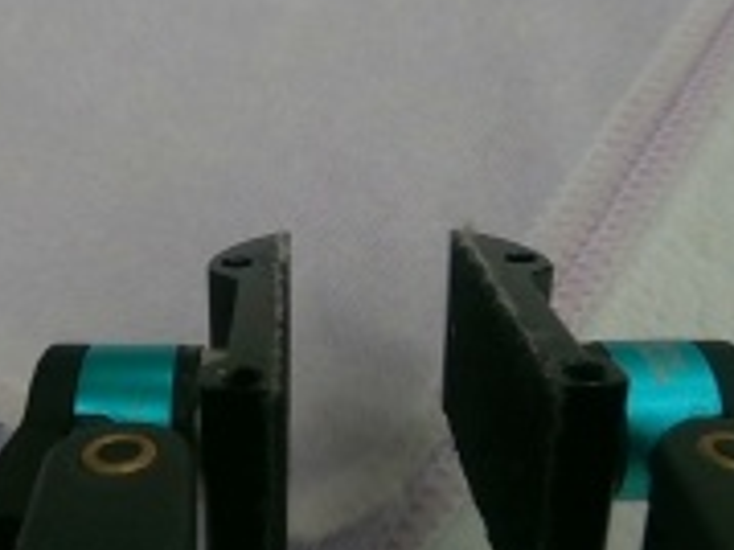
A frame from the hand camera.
the spot at x=494, y=449 depth estimate ... 8.6 cm.
the spot at x=330, y=478 depth ... 11.6 cm.
straight-line distance the spot at x=330, y=478 to the spot at x=149, y=63 ... 8.7 cm.
